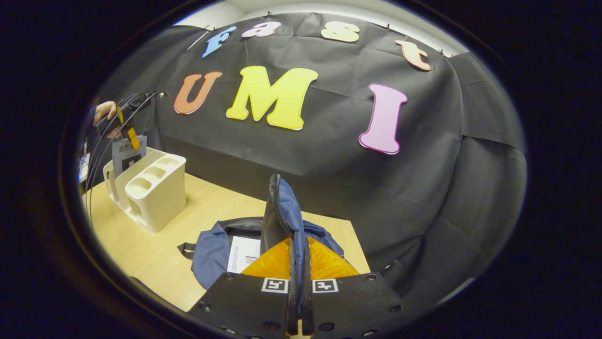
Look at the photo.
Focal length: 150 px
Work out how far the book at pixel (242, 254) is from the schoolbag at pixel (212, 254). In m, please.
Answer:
I get 0.078 m.
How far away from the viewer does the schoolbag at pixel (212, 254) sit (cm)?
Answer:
It's 29.3 cm away.
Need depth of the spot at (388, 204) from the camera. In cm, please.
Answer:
Estimated at 58.5 cm.
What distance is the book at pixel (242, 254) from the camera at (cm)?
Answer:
The camera is 32.8 cm from the book at pixel (242, 254).
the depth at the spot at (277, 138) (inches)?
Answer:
23.2 in or so.
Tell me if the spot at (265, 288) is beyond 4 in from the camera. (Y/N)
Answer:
N
